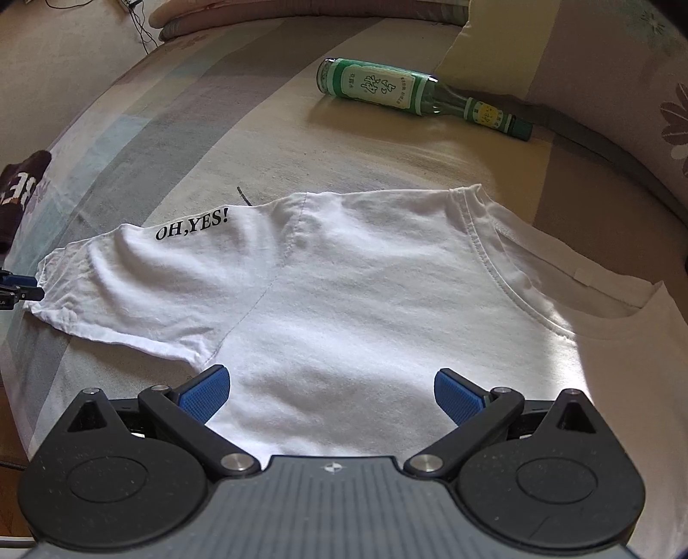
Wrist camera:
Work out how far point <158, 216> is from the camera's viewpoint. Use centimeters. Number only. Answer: 31.0
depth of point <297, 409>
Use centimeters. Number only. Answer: 19.9
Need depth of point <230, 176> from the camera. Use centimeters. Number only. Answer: 30.8
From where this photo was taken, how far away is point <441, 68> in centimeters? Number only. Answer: 28.0
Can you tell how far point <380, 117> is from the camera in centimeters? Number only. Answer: 30.3
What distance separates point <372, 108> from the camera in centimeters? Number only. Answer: 31.3
